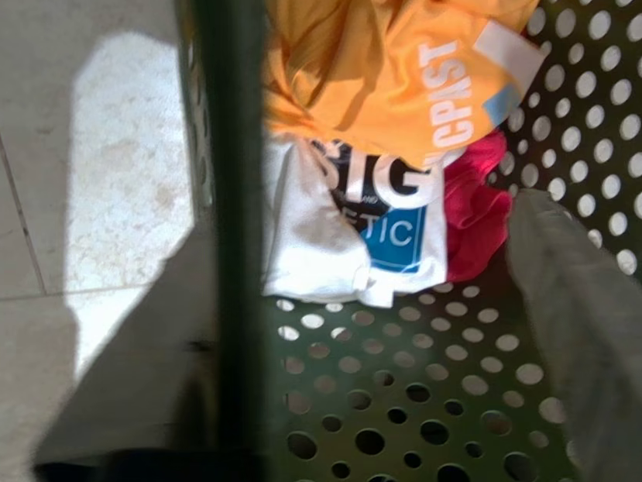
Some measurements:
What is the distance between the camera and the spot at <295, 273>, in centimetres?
about 31.5 cm

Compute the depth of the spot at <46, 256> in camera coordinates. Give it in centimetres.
about 43.1 cm

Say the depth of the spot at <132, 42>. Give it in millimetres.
about 382 mm

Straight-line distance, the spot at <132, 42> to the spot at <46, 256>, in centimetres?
about 19.2 cm

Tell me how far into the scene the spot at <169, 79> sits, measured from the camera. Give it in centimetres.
about 39.7 cm

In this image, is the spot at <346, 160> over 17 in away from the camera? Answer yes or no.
no

